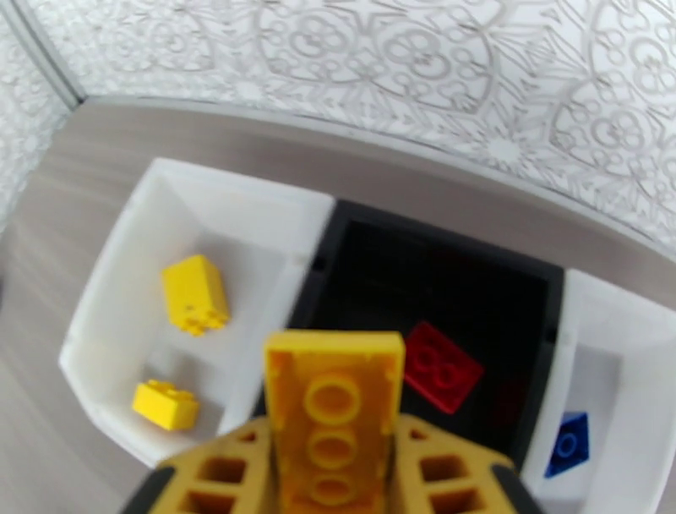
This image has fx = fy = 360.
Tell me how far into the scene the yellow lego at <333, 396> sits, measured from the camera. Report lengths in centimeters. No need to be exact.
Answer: 7 cm
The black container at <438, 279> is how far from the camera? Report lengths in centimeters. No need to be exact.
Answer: 18 cm
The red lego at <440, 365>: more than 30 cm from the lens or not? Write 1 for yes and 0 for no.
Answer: 0
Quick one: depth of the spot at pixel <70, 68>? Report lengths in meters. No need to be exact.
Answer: 0.34 m
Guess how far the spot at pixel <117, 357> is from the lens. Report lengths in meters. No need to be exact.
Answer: 0.19 m
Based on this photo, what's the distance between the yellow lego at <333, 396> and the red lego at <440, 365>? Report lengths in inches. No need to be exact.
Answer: 5 in
